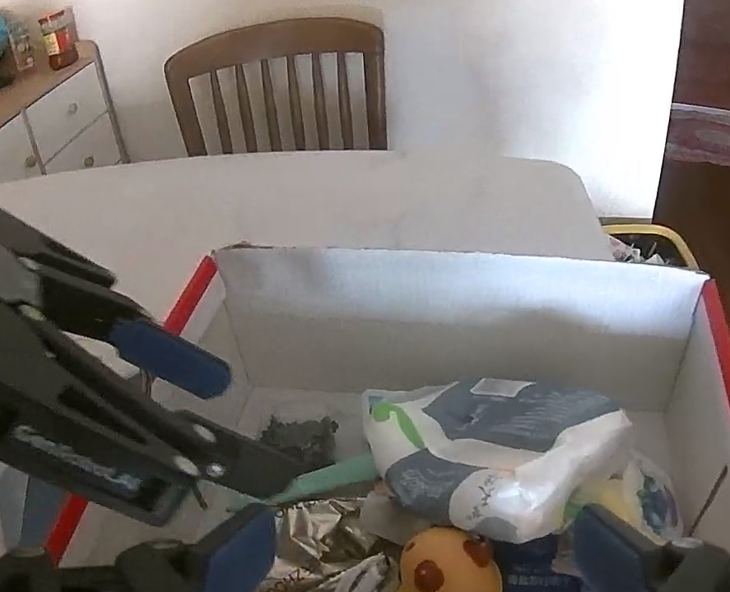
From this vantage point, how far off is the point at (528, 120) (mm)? 1270
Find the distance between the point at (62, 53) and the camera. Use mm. 1235
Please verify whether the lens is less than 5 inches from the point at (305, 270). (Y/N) N
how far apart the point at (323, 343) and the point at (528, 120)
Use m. 1.059
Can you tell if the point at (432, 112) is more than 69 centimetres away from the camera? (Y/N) Y
